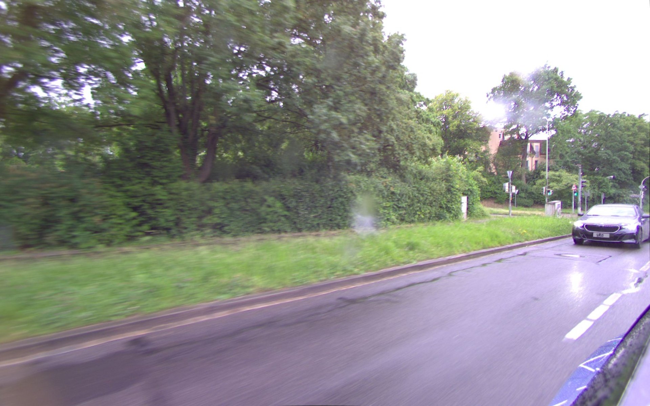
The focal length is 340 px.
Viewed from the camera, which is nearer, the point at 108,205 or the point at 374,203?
the point at 108,205

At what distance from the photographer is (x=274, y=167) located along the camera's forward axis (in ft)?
55.4

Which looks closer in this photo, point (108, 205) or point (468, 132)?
point (108, 205)

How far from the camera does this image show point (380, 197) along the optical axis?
14.5 meters

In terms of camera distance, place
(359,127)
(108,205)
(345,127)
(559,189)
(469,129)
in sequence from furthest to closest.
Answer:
(469,129)
(559,189)
(359,127)
(345,127)
(108,205)

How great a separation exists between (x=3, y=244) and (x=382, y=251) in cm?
770

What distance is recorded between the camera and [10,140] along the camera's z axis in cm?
786

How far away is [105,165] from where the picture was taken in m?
8.66

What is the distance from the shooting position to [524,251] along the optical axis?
1007 cm

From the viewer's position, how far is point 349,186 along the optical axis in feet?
42.4

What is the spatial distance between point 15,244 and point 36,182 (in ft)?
4.30

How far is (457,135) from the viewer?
57.5 meters

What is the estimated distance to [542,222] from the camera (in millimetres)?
14643

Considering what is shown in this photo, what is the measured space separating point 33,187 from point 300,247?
17.8 ft

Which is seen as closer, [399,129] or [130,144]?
[130,144]

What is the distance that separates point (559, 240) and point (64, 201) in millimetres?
15838

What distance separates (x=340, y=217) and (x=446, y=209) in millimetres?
8569

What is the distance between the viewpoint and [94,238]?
742cm

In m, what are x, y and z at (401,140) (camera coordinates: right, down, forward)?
(4.11, -2.86, 17.13)

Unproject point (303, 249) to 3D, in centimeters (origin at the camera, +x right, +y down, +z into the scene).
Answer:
(-36, 99, 693)

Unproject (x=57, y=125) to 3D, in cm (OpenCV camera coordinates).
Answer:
(-694, -187, 887)

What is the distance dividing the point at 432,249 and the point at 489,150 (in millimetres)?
53119

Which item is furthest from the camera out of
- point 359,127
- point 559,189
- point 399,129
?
point 559,189
